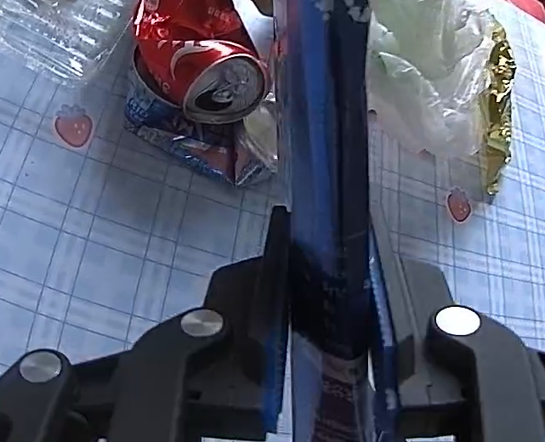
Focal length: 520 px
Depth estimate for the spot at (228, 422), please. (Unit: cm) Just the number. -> 7.2
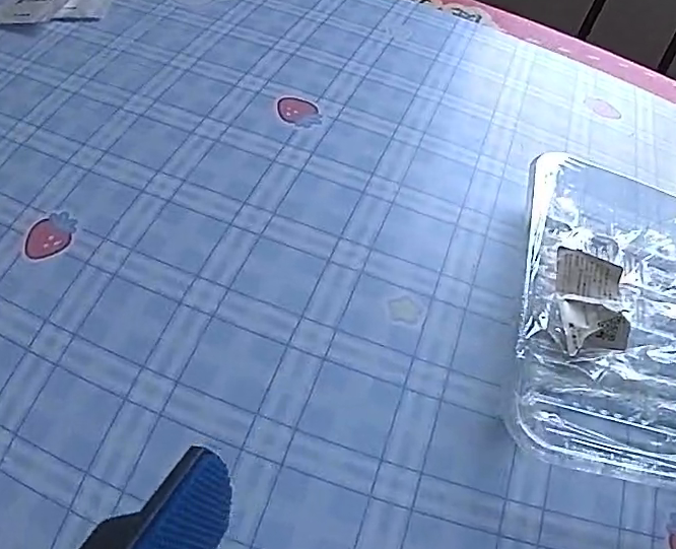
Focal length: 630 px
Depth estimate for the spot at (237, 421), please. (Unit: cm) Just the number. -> 23.6
